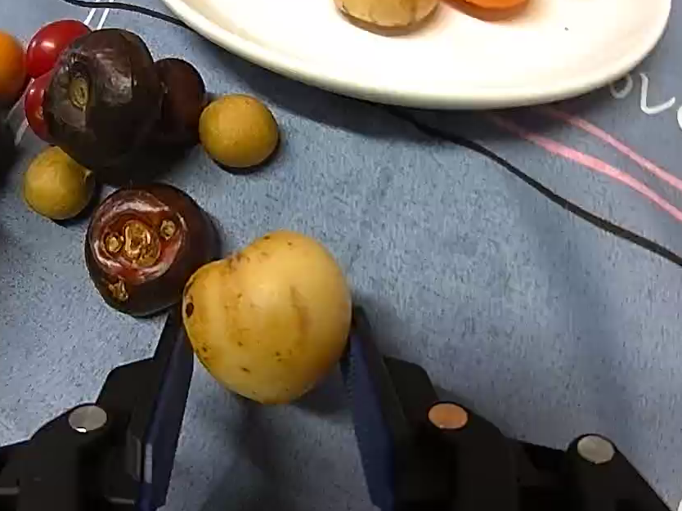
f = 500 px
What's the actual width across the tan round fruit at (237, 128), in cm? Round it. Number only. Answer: 3
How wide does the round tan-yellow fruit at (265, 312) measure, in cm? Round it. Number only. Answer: 4
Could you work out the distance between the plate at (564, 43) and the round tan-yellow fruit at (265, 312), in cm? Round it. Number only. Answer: 17
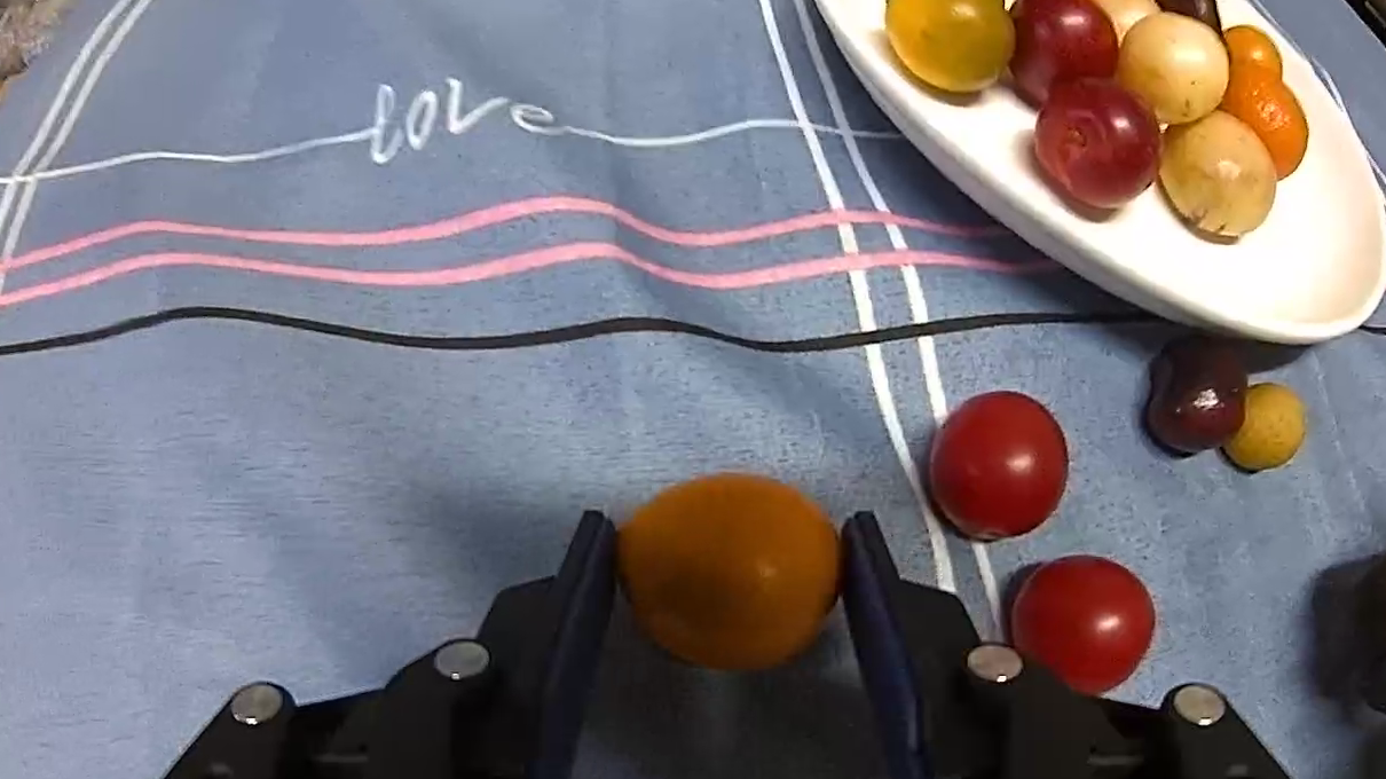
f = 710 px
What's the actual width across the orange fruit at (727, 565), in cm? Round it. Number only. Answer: 4
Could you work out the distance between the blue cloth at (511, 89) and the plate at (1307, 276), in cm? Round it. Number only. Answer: 28
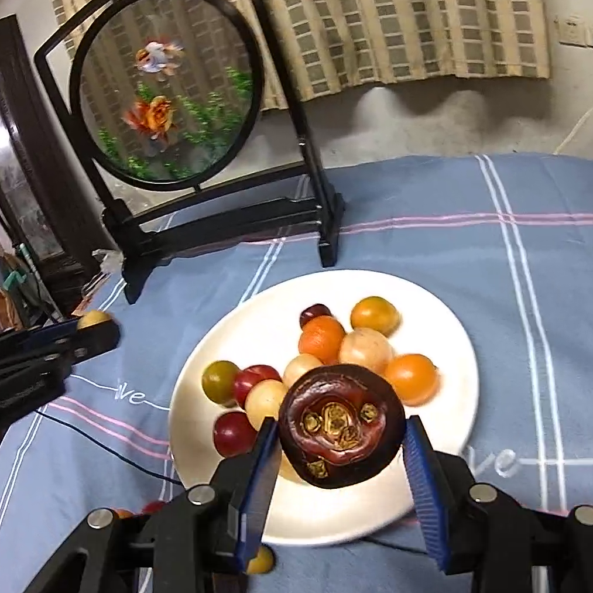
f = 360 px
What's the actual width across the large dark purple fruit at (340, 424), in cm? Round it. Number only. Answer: 4
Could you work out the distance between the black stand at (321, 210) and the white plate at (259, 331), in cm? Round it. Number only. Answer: 17
